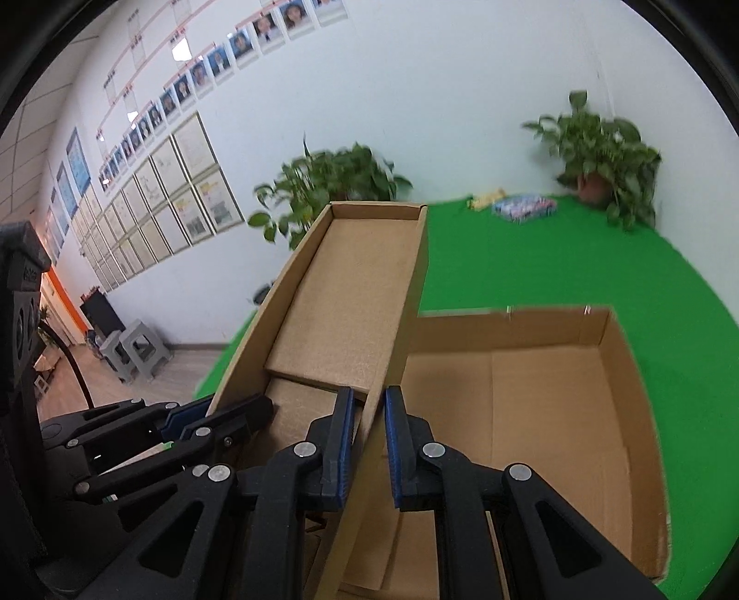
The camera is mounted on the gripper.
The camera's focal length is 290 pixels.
Operator: Distance from camera to the surface at (268, 180): does it exceed 18 inches?
Robot: yes
Operator: How much is the distance from the surface at (302, 204) to the surface at (219, 537)? (in inches) Roughly is fine.
Robot: 35 inches
Operator: How far does the surface at (296, 373) lie from the point of view of this shot? (in inches) Roughly is fine.
Robot: 6 inches
Operator: Find the distance between the surface at (428, 191) and the camera. (in inches) Roughly is fine.
Robot: 37 inches
Operator: What's the distance from my viewpoint to the surface at (302, 204)? (in inches) Roughly is fine.
Robot: 32 inches
Operator: What's the distance from my viewpoint to the surface at (577, 383)? (in inches) Roughly is fine.
Robot: 12 inches
Operator: Compute the norm of the vector from the surface at (428, 191) to the surface at (292, 484). (in inches) Roughly is fine.
Robot: 40 inches
